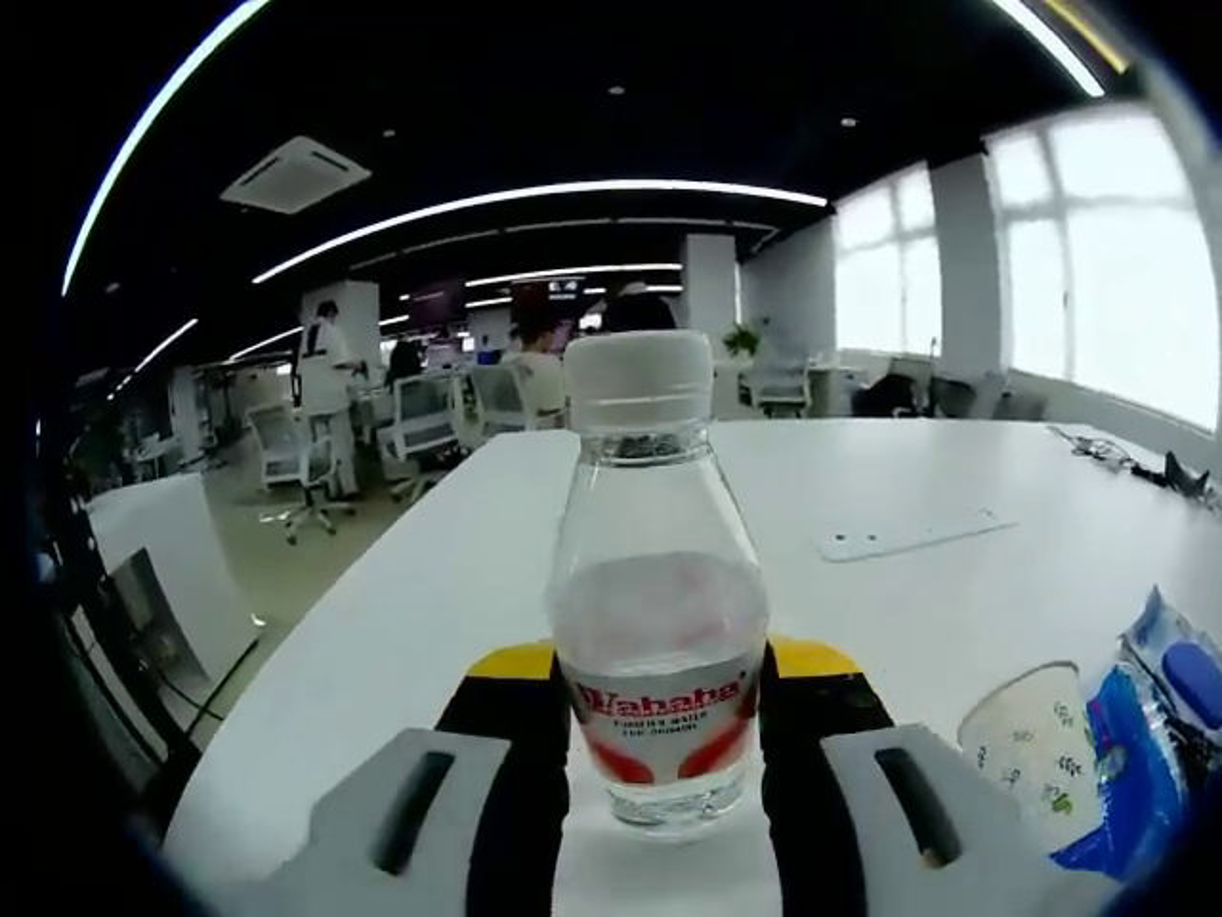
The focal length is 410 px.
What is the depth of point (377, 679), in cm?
18.6
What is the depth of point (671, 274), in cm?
552.3
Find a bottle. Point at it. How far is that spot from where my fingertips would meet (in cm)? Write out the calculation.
Where the fingertips would meet: pixel (642, 627), depth: about 12.4 cm
Bottle: pixel (655, 597), depth: about 7.8 cm
Forward = object depth - fingertip depth = 7.8 - 12.4 = -4.6 cm
Right of the fingertips: about 0.4 cm
Down from the fingertips: about -2.5 cm
Distance = sqrt(forward^2 + right^2 + down^2) = sqrt((-4.6)^2 + 0.4^2 + (-2.5)^2) = 5.3 cm
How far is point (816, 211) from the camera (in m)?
3.909
